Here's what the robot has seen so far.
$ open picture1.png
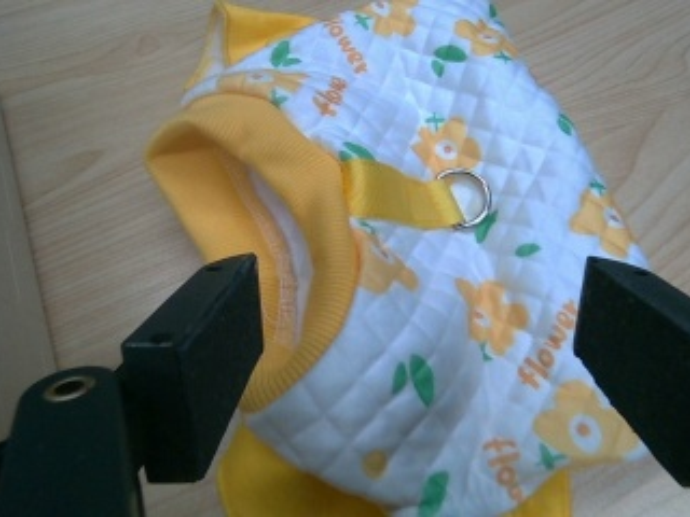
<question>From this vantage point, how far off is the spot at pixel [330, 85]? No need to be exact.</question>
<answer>About 7 in.</answer>
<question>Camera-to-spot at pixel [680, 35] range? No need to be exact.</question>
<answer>About 9 in.</answer>
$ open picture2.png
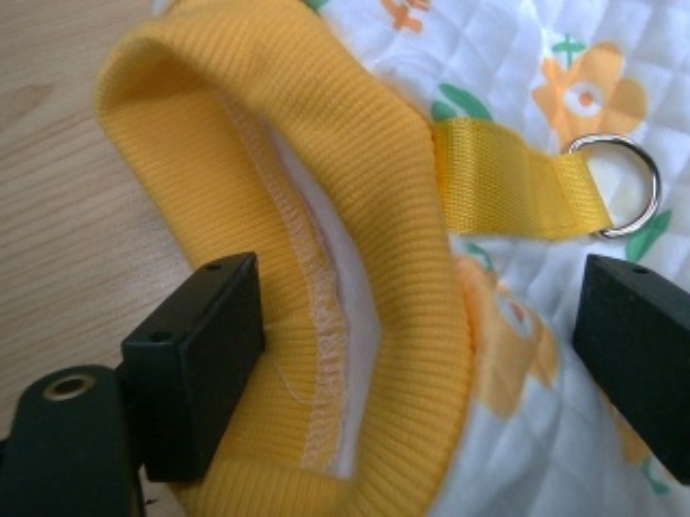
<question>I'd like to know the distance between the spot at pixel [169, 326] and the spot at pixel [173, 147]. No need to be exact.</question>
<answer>About 2 in.</answer>
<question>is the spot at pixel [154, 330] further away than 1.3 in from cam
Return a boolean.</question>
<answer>True</answer>
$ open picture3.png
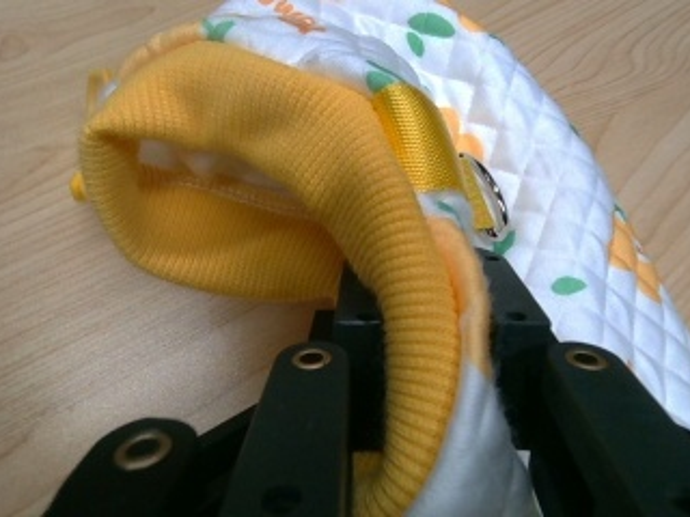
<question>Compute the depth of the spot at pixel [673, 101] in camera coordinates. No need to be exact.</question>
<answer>About 8 in.</answer>
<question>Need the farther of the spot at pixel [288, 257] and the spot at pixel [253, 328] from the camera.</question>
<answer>The spot at pixel [253, 328].</answer>
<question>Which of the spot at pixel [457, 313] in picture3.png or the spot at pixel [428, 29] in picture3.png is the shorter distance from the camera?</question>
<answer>The spot at pixel [457, 313] in picture3.png.</answer>
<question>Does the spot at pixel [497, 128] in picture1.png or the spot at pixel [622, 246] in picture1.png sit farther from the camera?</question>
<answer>The spot at pixel [497, 128] in picture1.png.</answer>
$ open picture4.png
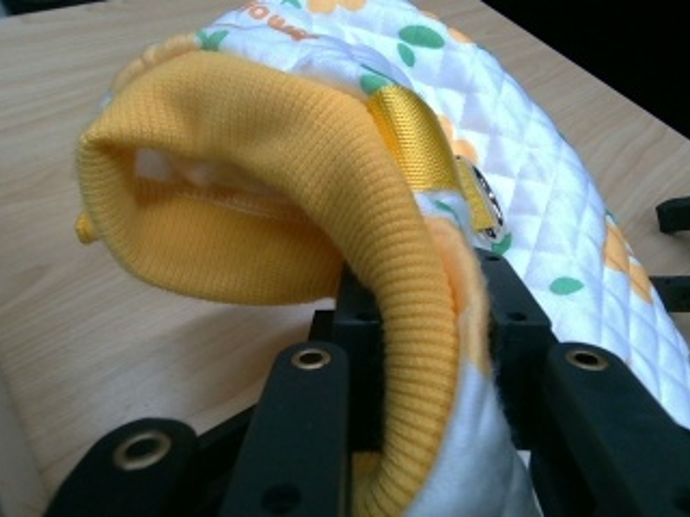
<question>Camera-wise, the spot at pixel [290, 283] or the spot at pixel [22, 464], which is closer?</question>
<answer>The spot at pixel [290, 283].</answer>
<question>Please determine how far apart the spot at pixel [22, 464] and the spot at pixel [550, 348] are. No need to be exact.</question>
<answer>About 7 in.</answer>
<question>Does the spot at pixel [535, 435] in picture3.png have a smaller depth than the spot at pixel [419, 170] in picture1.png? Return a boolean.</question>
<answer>True</answer>
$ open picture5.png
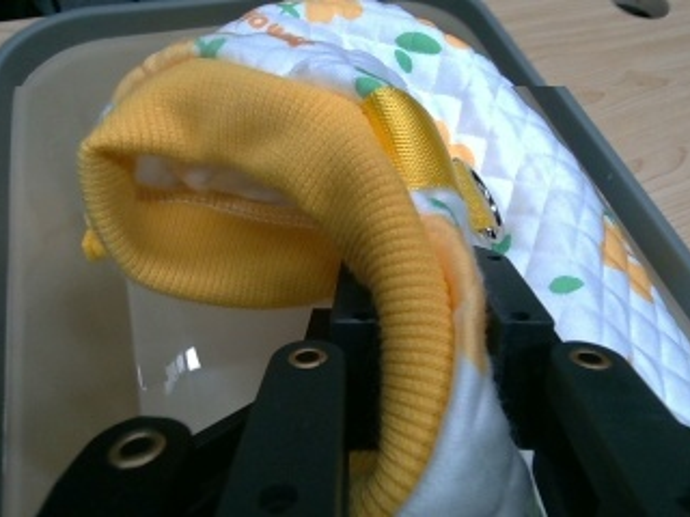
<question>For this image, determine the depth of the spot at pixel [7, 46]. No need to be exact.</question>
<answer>About 7 in.</answer>
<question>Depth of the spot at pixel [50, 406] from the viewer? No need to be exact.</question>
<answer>About 5 in.</answer>
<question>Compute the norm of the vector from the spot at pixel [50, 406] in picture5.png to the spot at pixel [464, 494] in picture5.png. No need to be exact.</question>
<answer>About 5 in.</answer>
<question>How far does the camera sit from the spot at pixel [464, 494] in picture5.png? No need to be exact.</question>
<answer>About 3 in.</answer>
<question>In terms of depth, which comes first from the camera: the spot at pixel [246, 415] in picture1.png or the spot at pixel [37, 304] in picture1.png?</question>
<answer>The spot at pixel [246, 415] in picture1.png.</answer>
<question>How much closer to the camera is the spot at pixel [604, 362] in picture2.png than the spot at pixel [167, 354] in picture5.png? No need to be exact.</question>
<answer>5 in.</answer>
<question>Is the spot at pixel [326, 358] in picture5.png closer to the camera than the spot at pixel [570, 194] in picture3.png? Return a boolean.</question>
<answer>True</answer>
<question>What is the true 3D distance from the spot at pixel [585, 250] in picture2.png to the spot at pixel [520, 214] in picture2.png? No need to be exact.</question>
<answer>About 1 in.</answer>
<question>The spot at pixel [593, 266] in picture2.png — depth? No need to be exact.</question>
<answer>About 3 in.</answer>
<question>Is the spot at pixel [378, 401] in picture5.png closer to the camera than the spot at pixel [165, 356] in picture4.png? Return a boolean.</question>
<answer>True</answer>
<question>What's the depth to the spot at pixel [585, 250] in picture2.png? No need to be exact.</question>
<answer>About 4 in.</answer>
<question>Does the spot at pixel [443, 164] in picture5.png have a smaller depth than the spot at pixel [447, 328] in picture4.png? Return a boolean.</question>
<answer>False</answer>
